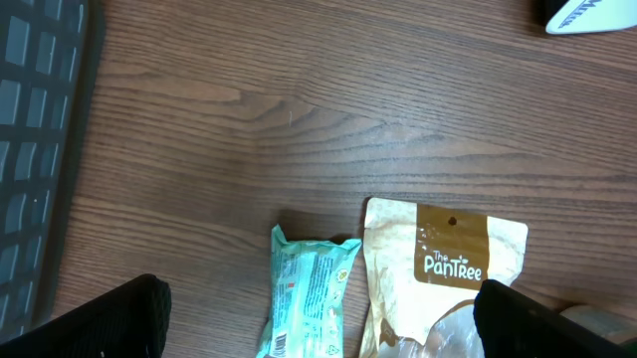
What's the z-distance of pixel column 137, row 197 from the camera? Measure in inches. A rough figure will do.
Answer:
11 inches
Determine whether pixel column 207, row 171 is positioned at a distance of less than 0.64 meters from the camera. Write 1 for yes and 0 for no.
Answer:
1
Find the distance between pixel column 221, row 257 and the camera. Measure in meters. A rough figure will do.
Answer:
0.30 meters
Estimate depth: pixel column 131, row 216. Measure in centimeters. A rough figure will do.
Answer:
29 centimeters
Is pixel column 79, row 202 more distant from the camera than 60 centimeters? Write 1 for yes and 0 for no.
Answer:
0
